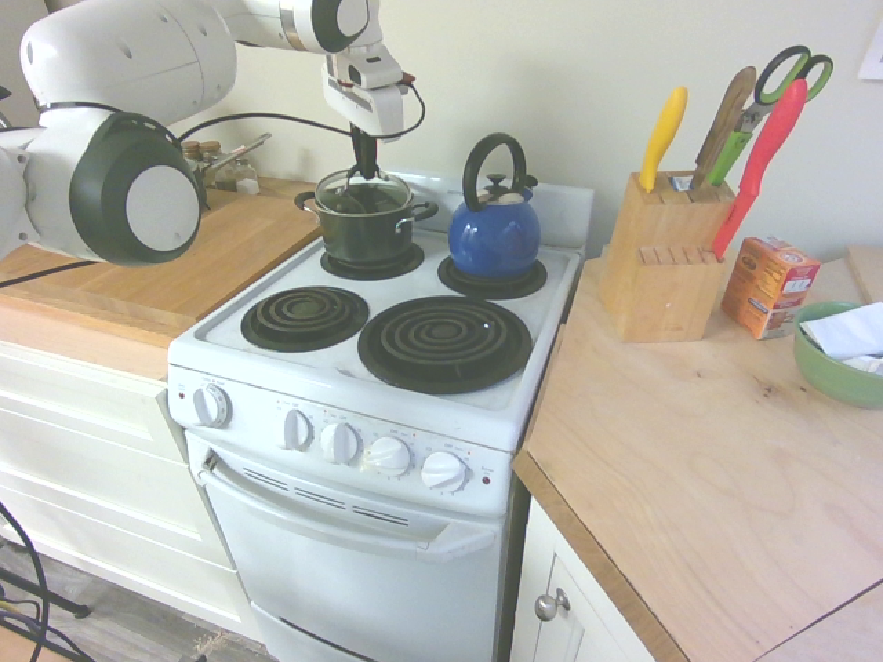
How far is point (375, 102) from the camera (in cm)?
74.9
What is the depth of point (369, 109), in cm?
78.6
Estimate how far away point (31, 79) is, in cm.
42.2
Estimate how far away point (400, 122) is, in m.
0.782
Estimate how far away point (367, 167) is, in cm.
89.6
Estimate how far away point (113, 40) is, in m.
0.415
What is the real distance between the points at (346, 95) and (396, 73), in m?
0.114
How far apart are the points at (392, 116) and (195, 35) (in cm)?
34.0
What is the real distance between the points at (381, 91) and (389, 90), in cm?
1.3
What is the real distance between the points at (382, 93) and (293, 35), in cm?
14.0
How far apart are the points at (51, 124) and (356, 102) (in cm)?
46.7
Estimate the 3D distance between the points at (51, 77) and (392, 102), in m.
0.440
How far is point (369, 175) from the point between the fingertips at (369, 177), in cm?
1.2
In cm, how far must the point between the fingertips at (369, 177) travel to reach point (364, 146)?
6.8
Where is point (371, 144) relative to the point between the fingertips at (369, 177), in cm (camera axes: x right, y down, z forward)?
1.2, -3.8, -5.6
